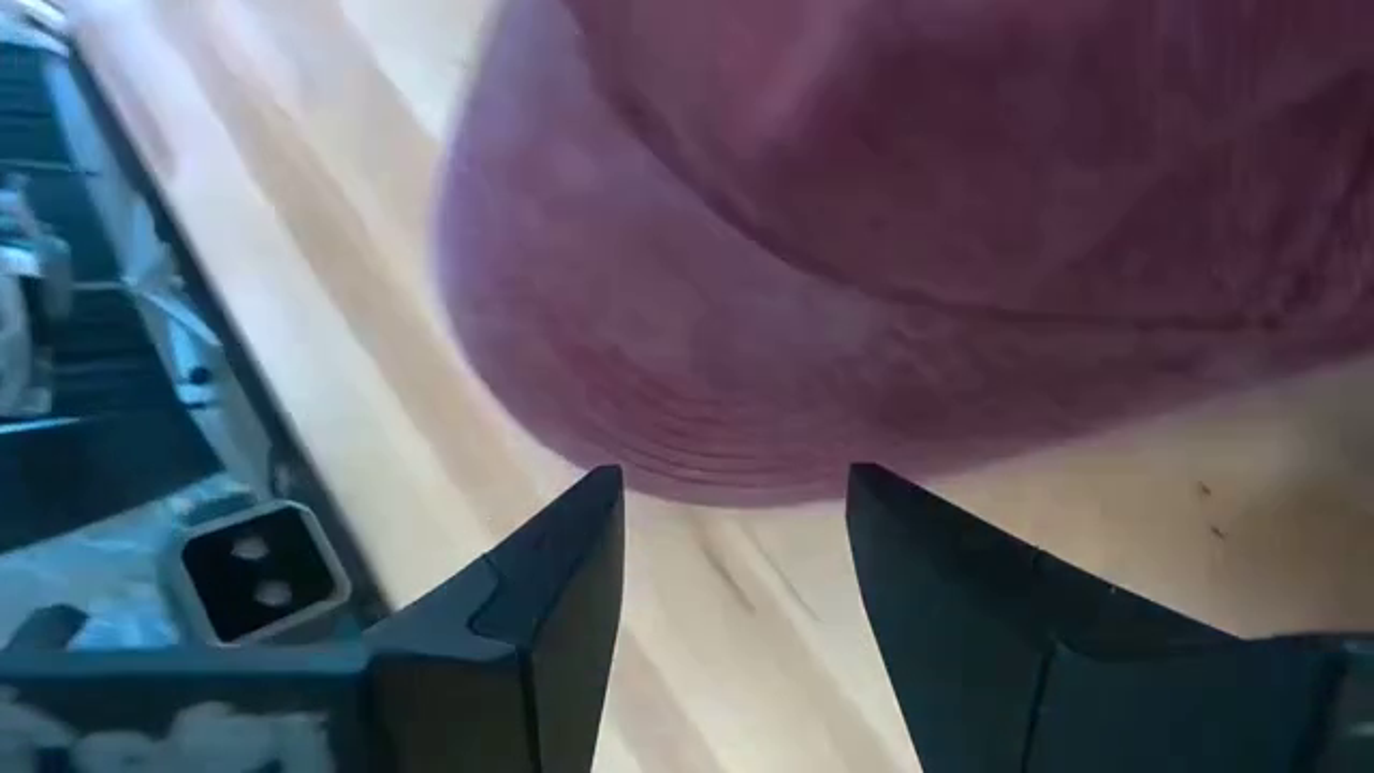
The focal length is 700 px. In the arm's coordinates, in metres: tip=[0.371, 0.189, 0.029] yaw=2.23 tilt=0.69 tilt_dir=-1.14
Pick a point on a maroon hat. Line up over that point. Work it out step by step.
Maroon hat: at (909, 235)
Going straight down, the gripper lands at: (843, 457)
Error right in the picture ≈ 0.010 m
Error up in the picture ≈ 0.041 m
Picture right, in the arm's axes = (cos(yaw), sin(yaw)) = (cos(2.23), sin(2.23)) = (-0.612, 0.790)
Picture up, in the arm's axes = (-sin(yaw), cos(yaw)) = (-0.790, -0.612)
Move = error right · picture right + error up · picture up = 0.010 · (-0.612, 0.790) + 0.041 · (-0.790, -0.612) = (-0.039, -0.017) m
Goal = tip + move = (0.371, 0.189) + (-0.039, -0.017) = (0.332, 0.172) m
Distance to move = √((-0.039)² + (-0.017)²) = 0.043 m
Lined up before the move (within 0.02 m)? 0.043 ≥ 0.02, so no
